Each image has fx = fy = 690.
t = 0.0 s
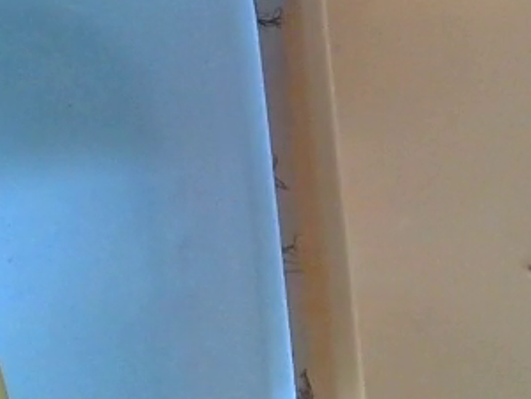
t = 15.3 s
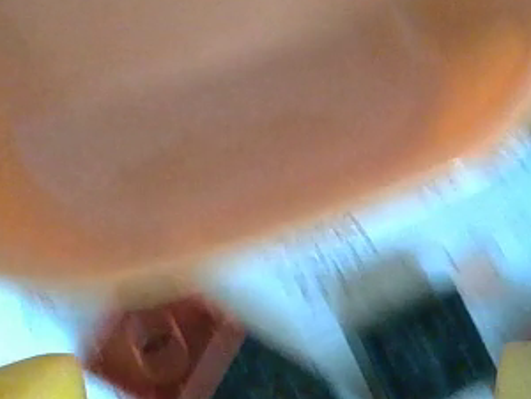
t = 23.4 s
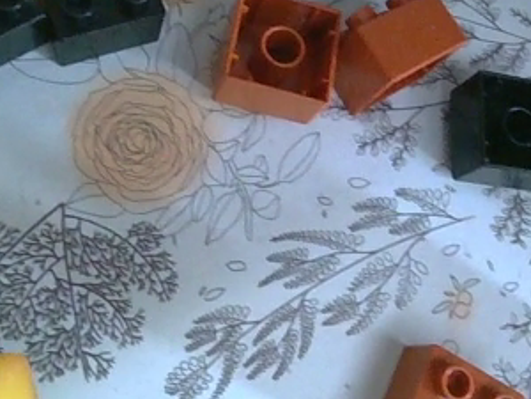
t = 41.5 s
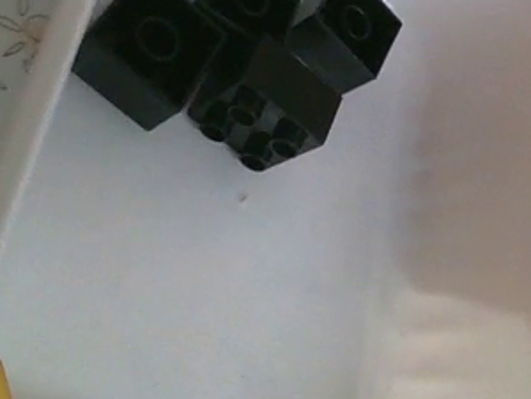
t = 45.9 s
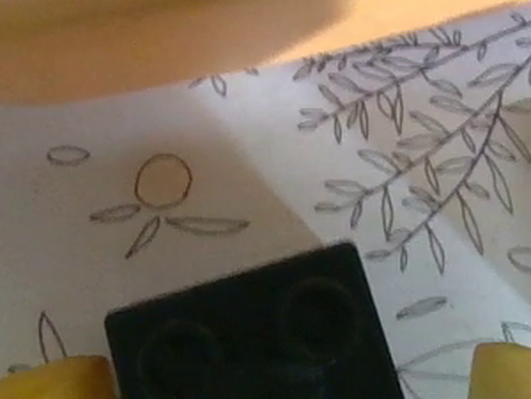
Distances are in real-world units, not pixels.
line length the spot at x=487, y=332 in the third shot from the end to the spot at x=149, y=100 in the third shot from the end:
0.128 metres
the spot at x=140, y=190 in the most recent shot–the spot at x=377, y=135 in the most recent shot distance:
0.037 metres
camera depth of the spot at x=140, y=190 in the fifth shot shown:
0.103 metres
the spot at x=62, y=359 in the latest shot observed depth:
0.100 metres
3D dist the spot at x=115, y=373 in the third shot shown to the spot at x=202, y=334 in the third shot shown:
0.025 metres
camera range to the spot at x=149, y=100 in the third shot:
0.207 metres
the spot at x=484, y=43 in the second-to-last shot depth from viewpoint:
0.259 metres
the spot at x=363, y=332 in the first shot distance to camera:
0.196 metres
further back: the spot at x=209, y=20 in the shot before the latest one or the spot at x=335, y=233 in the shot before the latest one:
the spot at x=335, y=233 in the shot before the latest one
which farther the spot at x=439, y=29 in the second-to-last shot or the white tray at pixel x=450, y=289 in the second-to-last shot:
the spot at x=439, y=29 in the second-to-last shot
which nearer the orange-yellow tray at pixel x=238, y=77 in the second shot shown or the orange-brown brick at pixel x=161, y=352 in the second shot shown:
the orange-brown brick
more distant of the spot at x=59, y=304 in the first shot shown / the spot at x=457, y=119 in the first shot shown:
the spot at x=457, y=119 in the first shot shown
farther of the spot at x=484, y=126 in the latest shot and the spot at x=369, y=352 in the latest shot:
the spot at x=484, y=126 in the latest shot
